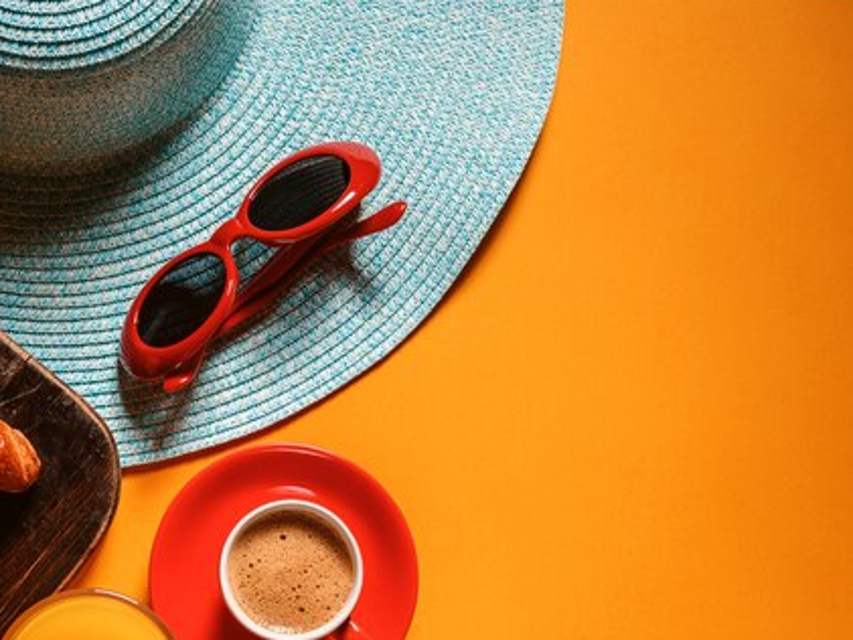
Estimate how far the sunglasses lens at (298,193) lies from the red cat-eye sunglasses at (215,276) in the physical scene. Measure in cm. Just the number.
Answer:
5.3
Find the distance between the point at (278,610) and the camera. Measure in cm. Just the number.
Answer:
85.8
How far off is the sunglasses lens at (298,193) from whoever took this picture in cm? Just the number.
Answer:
88.7
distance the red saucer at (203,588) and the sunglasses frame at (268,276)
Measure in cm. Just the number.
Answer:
14.2
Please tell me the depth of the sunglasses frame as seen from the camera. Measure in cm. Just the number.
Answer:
89.7
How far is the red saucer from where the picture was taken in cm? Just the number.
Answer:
88.3
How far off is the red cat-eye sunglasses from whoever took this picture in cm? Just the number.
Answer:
88.1
